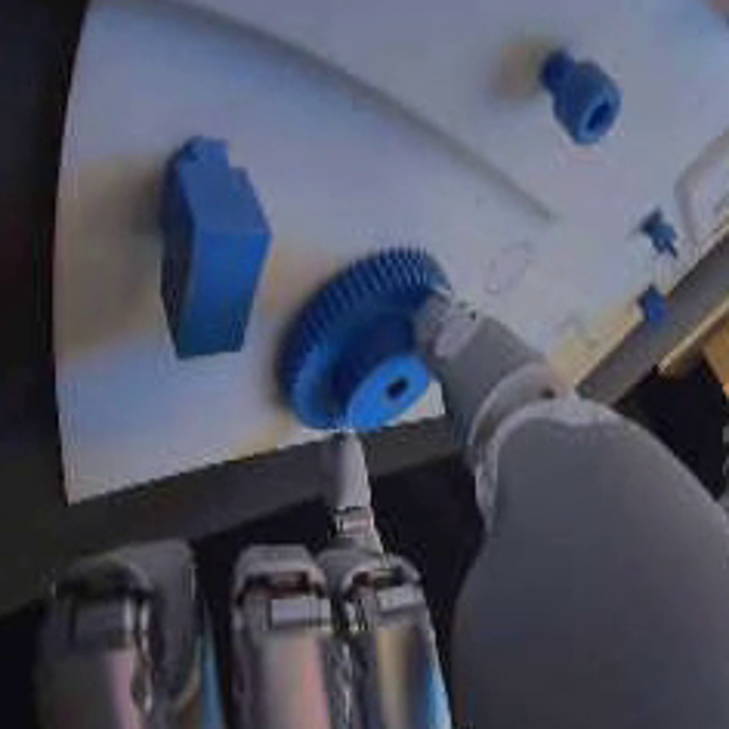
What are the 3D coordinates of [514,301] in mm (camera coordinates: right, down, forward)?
(65, -25, 180)

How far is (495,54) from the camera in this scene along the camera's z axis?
7.4cm

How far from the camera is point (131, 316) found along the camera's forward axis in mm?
92

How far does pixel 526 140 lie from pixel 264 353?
84 mm

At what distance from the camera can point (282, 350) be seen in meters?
0.127

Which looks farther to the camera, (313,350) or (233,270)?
(313,350)

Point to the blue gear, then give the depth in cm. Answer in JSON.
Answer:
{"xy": [366, 341], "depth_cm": 12.0}

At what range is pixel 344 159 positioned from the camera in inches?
3.62

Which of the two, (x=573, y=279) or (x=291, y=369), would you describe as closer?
(x=291, y=369)

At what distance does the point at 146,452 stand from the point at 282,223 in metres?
0.072

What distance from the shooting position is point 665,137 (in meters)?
0.131

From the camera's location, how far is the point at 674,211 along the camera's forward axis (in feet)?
0.611

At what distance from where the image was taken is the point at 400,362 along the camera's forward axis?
121 mm

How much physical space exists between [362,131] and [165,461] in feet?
0.325

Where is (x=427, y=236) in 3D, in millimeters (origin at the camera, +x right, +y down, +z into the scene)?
(18, -31, 122)

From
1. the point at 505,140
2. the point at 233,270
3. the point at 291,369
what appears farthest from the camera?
the point at 291,369

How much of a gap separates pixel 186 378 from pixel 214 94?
0.206ft

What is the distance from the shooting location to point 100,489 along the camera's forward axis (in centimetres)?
12.0
